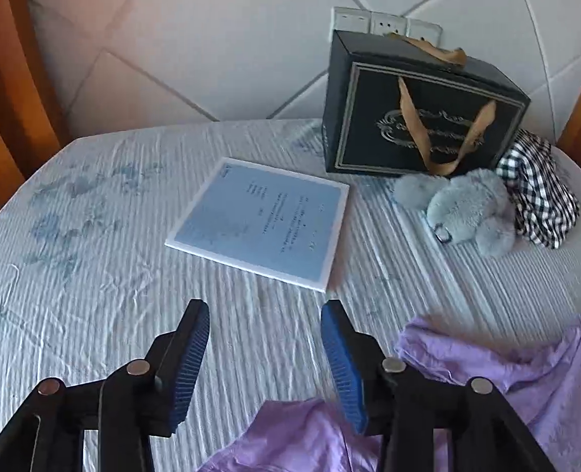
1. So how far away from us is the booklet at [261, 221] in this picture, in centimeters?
The depth is 37.4 centimeters.
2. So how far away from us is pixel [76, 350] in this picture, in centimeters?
The depth is 25.6 centimeters.
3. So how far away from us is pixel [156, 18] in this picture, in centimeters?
The depth is 46.7 centimeters.
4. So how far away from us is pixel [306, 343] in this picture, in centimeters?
The depth is 29.1 centimeters.
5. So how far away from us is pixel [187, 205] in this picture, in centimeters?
The depth is 38.6 centimeters.
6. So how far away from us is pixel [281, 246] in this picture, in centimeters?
The depth is 35.3 centimeters.
